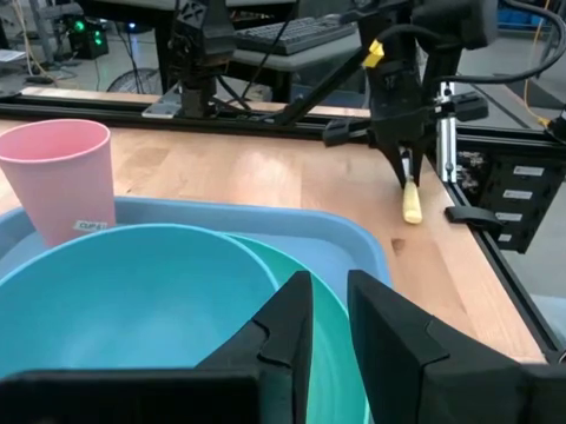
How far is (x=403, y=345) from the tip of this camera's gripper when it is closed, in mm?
45

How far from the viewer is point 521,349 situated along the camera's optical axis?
0.282m

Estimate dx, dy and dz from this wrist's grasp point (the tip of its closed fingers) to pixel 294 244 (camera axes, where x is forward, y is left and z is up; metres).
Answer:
(0.266, 0.001, -0.012)

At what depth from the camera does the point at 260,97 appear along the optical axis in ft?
2.715

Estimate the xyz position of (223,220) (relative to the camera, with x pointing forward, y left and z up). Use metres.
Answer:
(0.387, 0.060, -0.009)

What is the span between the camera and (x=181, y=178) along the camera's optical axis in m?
0.482

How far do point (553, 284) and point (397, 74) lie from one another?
1.640 metres

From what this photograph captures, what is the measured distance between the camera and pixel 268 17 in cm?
115.7

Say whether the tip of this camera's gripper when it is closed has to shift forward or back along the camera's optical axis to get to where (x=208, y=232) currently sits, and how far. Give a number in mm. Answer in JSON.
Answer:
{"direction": "forward", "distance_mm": 127}

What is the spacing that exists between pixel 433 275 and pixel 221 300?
21.1 cm

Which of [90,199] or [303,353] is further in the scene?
[90,199]

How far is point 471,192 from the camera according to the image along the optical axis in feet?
2.088

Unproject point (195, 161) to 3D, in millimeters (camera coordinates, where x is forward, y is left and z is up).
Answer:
(523, 119, 68)

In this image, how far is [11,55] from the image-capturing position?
370.8cm

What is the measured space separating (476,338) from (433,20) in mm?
279

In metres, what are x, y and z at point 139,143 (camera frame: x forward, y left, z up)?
(0.568, 0.211, 0.102)

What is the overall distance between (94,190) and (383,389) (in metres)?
0.291

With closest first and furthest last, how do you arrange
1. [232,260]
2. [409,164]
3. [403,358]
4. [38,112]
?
[403,358] → [232,260] → [409,164] → [38,112]

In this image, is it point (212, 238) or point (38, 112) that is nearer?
point (212, 238)

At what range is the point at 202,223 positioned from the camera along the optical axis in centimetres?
38.8

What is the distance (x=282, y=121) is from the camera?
597mm

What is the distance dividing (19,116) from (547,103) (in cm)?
416.8

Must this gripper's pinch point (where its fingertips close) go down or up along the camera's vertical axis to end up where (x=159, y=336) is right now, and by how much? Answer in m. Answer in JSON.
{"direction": "down", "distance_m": 0.058}

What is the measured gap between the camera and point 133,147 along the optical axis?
0.555 metres

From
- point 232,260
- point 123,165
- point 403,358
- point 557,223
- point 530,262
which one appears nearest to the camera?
point 403,358

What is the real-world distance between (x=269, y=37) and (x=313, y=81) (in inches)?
5.31

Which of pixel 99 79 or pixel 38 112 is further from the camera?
pixel 99 79
